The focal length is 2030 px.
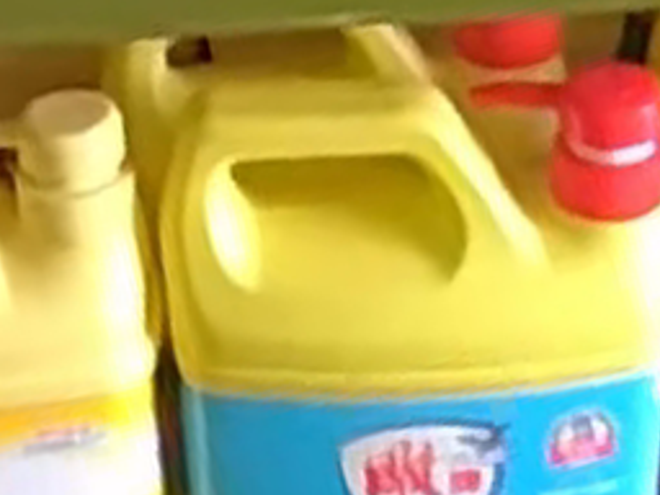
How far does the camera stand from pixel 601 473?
0.605 meters

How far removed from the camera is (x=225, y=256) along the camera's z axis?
0.561m

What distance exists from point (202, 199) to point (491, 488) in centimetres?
12.5

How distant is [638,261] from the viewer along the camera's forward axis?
22.60 inches

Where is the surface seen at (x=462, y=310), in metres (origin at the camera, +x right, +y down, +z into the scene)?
(0.037, 0.018, 0.568)

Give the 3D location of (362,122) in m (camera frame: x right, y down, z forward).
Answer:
(0.009, -0.034, 0.552)

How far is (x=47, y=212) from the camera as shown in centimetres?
56.4

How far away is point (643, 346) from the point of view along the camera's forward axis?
1.893 ft

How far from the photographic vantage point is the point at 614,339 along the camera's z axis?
22.67 inches

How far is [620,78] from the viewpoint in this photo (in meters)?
0.564

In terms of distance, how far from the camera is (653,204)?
0.573 meters

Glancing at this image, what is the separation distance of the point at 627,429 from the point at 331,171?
4.64 inches

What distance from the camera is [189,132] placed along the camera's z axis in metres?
0.556

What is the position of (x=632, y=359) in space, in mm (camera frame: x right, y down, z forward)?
(87, 32, 578)
